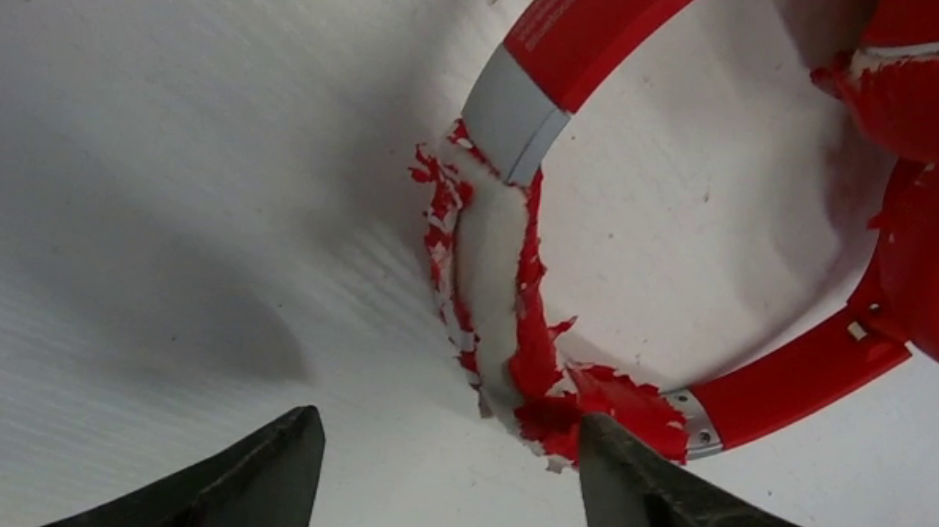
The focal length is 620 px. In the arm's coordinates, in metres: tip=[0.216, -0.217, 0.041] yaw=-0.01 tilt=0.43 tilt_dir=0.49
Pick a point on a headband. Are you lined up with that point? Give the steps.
Headband: at (605, 18)
Going straight down, the gripper lands at: (413, 351)
Error right in the image ~ 0.020 m
Error up in the image ~ 0.087 m
Image right, in the arm's axes = (cos(yaw), sin(yaw)) = (cos(-0.01), sin(-0.01)) = (1.000, -0.010)
Image up, in the arm's axes = (-sin(yaw), cos(yaw)) = (0.010, 1.000)
Move = error right * image right + error up * image up = 0.020 * (1.000, -0.010) + 0.087 * (0.010, 1.000) = (0.021, 0.087) m
Target = tip + move = (0.216, -0.217) + (0.021, 0.087) = (0.237, -0.130) m
Length of the move = sqrt(0.021**2 + 0.087**2) = 0.089 m
Lined up (within 0.02 m)? 0.089 >= 0.02, so no
